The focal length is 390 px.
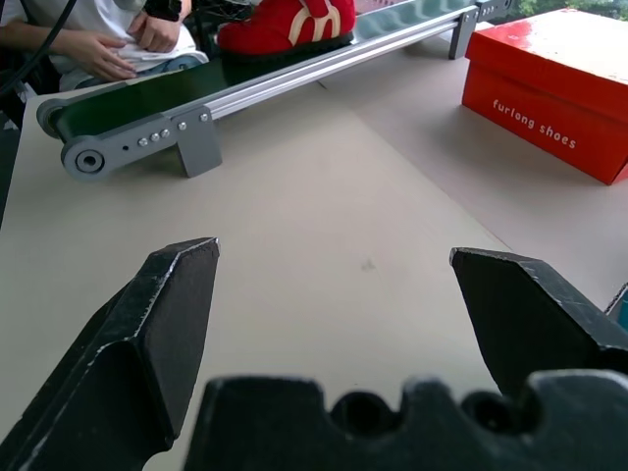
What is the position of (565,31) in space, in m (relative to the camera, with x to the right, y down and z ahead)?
(0.265, -0.210, 0.396)

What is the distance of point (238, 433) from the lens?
0.137 ft

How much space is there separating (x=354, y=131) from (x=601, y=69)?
230 millimetres

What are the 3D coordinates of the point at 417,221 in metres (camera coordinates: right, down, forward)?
(0.091, -0.012, 0.325)

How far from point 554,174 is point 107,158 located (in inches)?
15.74

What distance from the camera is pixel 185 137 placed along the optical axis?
351mm

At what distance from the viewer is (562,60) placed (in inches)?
13.47

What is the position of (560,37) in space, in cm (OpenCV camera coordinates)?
(25.3, -19.8, 38.4)

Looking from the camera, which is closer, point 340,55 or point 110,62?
point 340,55

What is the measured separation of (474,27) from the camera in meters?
0.54

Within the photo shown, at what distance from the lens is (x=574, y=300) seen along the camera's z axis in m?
0.07

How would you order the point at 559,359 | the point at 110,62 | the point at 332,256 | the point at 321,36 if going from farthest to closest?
1. the point at 110,62
2. the point at 321,36
3. the point at 332,256
4. the point at 559,359

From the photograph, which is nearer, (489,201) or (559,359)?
(559,359)

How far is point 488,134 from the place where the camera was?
0.42m

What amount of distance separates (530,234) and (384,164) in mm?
149

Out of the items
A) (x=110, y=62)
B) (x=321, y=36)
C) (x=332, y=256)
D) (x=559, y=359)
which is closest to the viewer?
(x=559, y=359)

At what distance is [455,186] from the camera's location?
1.175 ft

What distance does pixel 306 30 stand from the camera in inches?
16.09

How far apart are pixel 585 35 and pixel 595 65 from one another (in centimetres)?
8.2

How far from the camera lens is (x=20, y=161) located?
427 mm

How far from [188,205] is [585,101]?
361mm

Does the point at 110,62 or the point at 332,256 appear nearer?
the point at 332,256

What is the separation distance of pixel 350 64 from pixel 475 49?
0.13 m
